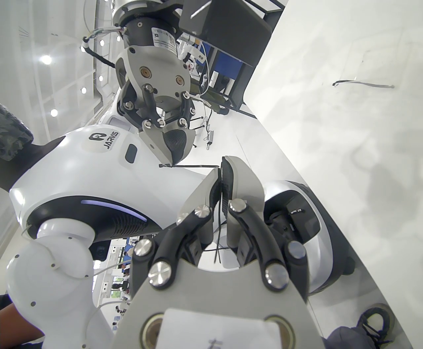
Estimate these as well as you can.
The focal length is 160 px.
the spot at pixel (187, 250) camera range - 3 inches
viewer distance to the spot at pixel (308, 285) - 2 inches
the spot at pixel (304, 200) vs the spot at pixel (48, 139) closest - the spot at pixel (304, 200)
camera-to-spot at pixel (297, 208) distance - 32 inches
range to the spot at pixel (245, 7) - 4 inches
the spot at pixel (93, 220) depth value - 12 inches
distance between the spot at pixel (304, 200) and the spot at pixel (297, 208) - 2 inches
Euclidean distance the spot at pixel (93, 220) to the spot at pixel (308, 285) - 15 inches
